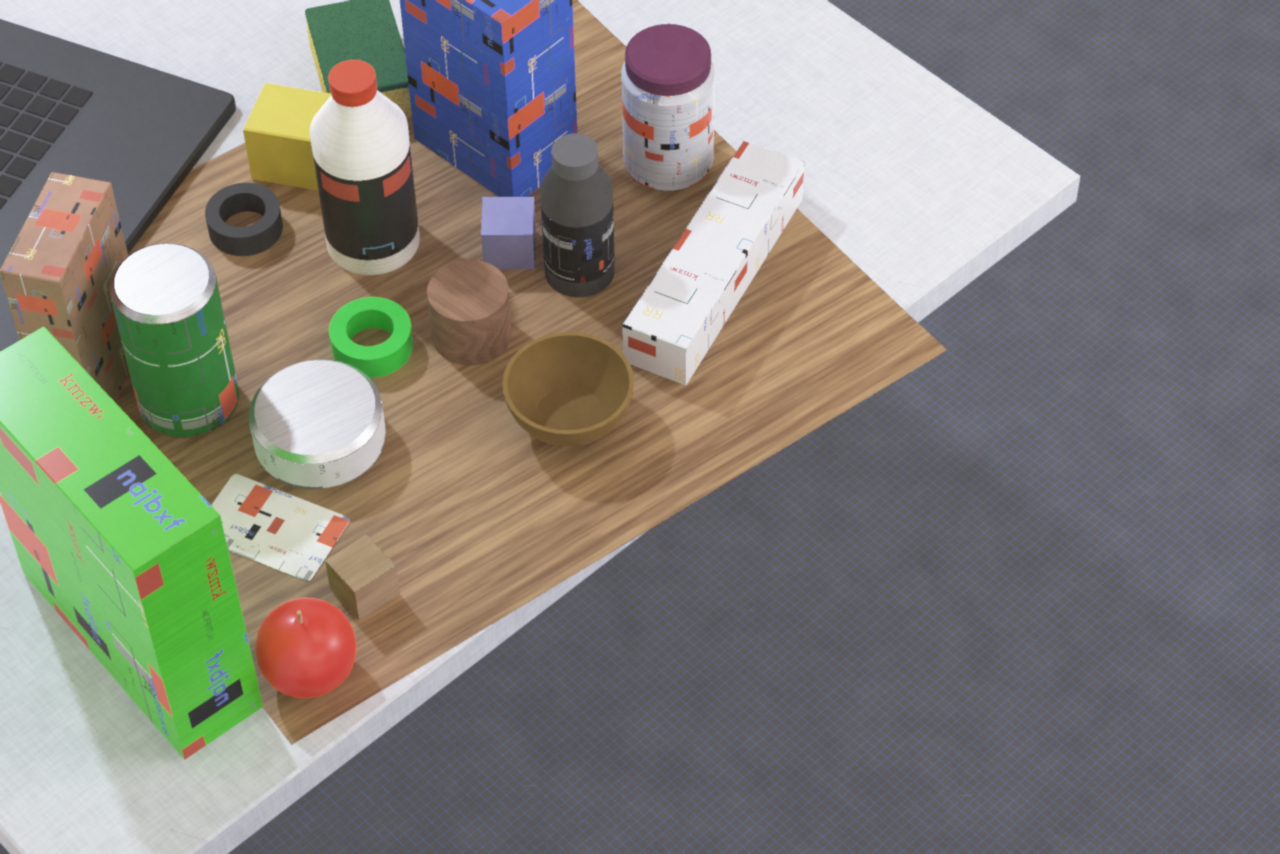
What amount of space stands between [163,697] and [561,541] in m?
0.28

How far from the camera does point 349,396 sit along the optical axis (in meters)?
1.72

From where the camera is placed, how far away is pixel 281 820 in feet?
7.91

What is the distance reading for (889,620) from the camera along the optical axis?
2.54 m

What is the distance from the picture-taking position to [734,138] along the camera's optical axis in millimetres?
1907

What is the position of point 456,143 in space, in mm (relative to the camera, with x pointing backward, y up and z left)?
(-1868, 197, 128)

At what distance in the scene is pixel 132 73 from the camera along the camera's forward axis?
76.20 inches

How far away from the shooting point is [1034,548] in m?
2.59

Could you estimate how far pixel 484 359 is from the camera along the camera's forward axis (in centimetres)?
177.7

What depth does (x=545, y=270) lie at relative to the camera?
5.968 feet

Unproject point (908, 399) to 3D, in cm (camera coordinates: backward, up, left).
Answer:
(-270.4, 2.8, -27.0)

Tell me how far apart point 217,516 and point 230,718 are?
0.609 feet

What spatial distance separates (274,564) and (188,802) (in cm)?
17.3

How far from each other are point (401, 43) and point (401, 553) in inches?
16.58

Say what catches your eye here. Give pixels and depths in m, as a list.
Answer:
- bottle (577, 219): 1.754 m
- cube (508, 232): 1.805 m

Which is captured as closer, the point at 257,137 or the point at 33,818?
the point at 33,818

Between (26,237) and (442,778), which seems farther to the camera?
(442,778)

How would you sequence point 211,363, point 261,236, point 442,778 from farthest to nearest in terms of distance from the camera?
1. point 442,778
2. point 261,236
3. point 211,363
